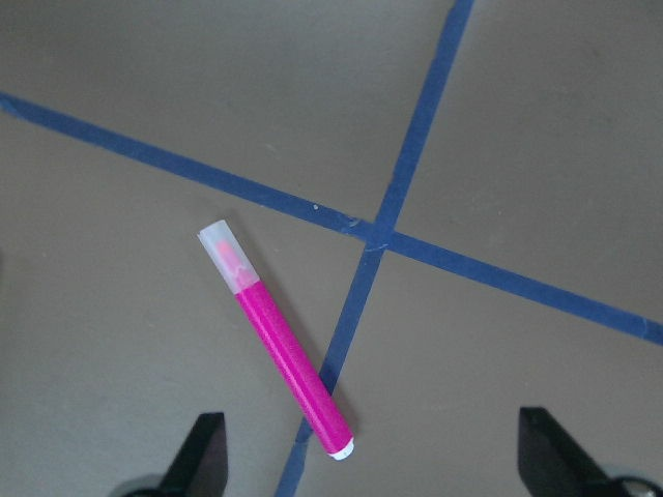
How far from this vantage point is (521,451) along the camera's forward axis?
5.64 inches

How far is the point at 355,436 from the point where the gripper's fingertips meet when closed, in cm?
10.0

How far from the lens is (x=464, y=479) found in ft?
0.82

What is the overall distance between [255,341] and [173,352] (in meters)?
0.04

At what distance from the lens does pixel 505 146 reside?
23.3 cm

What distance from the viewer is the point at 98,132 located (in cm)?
24.6

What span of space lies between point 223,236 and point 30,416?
0.15 m

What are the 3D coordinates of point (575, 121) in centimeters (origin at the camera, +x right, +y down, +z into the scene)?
(11.5, -6.1, 23.0)

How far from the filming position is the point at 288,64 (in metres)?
0.24

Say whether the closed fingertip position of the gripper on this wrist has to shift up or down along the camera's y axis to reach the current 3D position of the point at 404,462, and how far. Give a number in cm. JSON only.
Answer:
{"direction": "down", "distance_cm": 5.4}

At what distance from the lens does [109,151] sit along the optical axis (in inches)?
9.71

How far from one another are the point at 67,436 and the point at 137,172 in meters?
0.15

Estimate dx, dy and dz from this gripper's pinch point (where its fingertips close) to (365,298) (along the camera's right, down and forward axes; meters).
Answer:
(0.004, -0.032, 0.084)

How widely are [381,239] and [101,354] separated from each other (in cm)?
16.1

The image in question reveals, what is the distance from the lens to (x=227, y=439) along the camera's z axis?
0.26 meters

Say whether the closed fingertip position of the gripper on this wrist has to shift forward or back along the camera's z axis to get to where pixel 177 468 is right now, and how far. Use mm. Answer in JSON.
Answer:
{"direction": "back", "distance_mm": 46}

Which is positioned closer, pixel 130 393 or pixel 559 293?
pixel 559 293

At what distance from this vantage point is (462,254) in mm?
239

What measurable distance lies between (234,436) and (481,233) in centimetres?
16.6

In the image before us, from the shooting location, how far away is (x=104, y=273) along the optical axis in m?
0.25

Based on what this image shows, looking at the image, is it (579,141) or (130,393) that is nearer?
(579,141)

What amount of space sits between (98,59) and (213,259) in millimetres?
117

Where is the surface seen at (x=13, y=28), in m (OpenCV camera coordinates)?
(-0.164, -0.113, 0.244)

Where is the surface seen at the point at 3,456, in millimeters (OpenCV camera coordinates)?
(-184, 116, 266)
